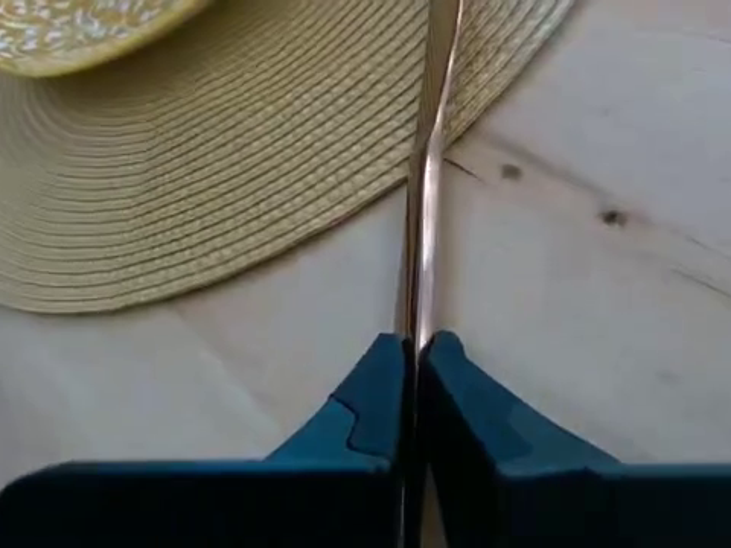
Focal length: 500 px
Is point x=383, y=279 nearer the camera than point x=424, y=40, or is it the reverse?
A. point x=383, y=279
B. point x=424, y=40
A
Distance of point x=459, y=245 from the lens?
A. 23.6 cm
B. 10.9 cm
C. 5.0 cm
B
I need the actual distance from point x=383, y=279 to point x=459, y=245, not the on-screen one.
1.8 cm.
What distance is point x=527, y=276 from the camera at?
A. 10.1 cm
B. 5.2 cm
A
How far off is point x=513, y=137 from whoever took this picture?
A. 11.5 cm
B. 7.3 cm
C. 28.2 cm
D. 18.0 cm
A
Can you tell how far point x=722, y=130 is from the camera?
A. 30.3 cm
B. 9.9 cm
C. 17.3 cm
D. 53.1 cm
B
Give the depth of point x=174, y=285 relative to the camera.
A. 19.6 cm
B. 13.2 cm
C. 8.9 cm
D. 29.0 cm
B
